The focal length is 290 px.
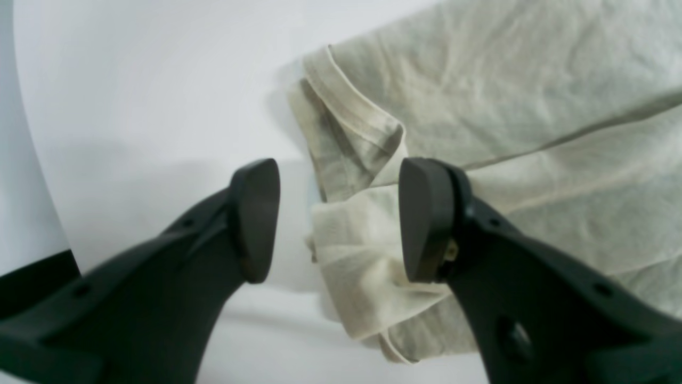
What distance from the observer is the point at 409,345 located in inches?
7.14

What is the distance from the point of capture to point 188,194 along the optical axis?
22.1 cm

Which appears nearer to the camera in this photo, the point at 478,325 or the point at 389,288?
the point at 478,325

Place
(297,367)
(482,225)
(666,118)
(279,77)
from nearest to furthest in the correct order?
(482,225), (666,118), (279,77), (297,367)

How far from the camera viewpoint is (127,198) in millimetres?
239

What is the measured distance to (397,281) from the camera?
0.16m

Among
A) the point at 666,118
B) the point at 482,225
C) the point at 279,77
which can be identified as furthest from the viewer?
the point at 279,77

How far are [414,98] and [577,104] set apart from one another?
7.3 cm

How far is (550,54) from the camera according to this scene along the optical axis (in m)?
0.13

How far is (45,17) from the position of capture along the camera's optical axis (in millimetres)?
225

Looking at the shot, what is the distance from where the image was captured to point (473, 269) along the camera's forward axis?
81mm

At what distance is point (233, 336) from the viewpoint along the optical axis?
0.24 m

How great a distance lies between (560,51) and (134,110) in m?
0.27

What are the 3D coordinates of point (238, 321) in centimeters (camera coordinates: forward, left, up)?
(23.8, 8.9, -10.4)

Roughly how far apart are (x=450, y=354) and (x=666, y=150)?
150 millimetres

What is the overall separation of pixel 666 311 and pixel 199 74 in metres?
0.29

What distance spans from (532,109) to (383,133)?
0.238 ft

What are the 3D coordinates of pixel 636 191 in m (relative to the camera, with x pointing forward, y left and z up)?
(0.129, -0.132, 0.002)

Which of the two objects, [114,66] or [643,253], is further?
[114,66]

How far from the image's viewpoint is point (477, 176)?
5.81 inches

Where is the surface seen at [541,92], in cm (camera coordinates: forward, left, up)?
(13.3, -9.0, 4.8)

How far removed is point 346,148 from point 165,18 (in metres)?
0.15

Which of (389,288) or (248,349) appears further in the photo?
(248,349)
